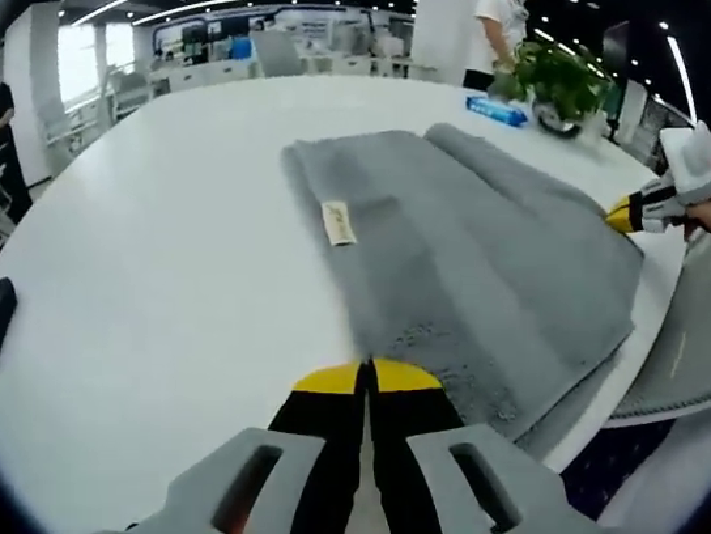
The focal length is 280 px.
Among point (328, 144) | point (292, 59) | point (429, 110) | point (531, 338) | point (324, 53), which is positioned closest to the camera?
point (531, 338)

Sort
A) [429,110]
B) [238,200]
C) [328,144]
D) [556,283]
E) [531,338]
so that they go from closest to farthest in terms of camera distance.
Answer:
1. [531,338]
2. [556,283]
3. [238,200]
4. [328,144]
5. [429,110]

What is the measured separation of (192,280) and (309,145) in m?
0.207

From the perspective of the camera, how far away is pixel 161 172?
25.3cm

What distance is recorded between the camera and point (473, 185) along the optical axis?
0.724 ft

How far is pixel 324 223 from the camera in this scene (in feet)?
0.636

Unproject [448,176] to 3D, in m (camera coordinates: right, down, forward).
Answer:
(0.085, -0.082, 0.232)

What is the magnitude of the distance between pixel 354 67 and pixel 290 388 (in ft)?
9.413

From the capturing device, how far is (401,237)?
17.6 centimetres

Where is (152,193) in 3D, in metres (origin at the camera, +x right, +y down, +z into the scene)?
(-0.209, -0.071, 0.221)

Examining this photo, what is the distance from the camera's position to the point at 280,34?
4.172ft

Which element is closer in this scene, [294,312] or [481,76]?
[294,312]

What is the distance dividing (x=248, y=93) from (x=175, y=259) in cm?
61.7

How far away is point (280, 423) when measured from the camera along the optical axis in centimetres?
6.8

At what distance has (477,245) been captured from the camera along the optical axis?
16.7 centimetres

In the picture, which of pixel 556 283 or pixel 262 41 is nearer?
pixel 556 283

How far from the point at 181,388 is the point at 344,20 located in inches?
232.43

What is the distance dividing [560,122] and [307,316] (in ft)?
2.754

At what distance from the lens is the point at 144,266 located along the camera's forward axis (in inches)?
6.11

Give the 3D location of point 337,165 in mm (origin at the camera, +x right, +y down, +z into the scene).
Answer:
(-17, -97, 253)

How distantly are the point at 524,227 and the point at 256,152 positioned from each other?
0.285 metres

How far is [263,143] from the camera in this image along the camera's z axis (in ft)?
1.017

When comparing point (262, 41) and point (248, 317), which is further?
point (262, 41)
